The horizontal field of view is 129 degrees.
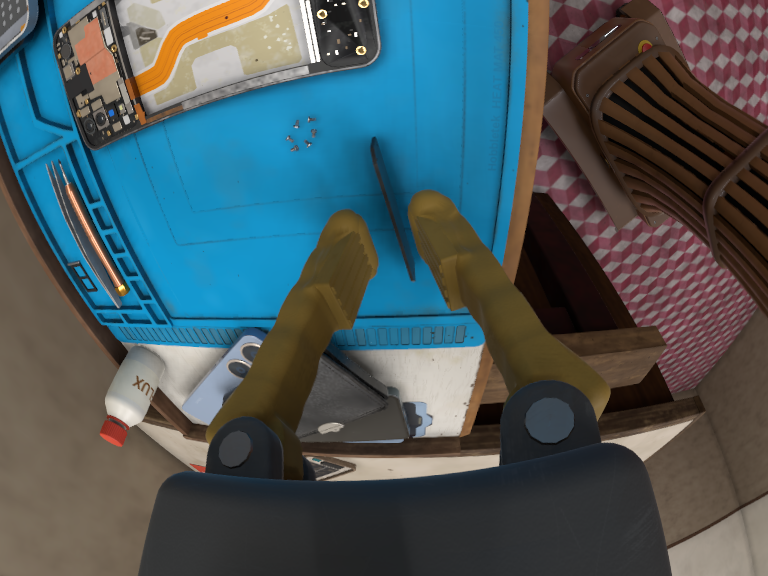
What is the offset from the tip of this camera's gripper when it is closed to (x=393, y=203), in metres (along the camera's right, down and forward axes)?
(0.001, -0.013, 0.008)

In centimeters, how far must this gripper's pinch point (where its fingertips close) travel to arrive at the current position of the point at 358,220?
1.7

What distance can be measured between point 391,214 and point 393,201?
1.2 cm

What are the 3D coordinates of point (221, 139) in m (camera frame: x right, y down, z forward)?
(-0.073, -0.066, 0.131)

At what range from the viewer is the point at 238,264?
179 mm

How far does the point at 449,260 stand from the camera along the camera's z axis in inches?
3.74

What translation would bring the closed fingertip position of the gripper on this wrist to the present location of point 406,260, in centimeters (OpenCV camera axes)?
(0.6, 1.0, 1.5)

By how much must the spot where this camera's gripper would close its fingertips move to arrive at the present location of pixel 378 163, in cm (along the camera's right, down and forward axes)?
(-0.5, -2.5, -1.0)

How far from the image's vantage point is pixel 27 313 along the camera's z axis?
225mm

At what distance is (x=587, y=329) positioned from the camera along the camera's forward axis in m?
0.30

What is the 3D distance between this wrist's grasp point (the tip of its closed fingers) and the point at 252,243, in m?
0.08

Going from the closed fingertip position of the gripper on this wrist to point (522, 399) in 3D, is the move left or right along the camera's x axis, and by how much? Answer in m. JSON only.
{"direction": "right", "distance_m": 0.022}

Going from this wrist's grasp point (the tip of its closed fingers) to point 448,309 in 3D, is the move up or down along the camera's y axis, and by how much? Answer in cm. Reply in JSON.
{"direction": "down", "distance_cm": 3.5}

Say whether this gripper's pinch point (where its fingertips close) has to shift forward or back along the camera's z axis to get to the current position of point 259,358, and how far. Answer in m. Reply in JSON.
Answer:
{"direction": "back", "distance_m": 0.046}

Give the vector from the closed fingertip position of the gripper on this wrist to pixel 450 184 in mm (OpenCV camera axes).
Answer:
(26, -24, 12)

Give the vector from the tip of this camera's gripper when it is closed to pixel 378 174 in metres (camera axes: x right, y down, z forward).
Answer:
(-0.005, -0.020, -0.011)

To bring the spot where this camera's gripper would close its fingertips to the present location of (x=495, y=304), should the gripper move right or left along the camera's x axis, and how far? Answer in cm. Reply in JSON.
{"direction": "right", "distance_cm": 2.3}

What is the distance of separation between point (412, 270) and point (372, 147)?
2.43 inches

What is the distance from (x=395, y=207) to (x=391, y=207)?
0.01 m

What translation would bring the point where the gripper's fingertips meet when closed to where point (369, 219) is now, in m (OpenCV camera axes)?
(-0.010, -0.010, 0.025)
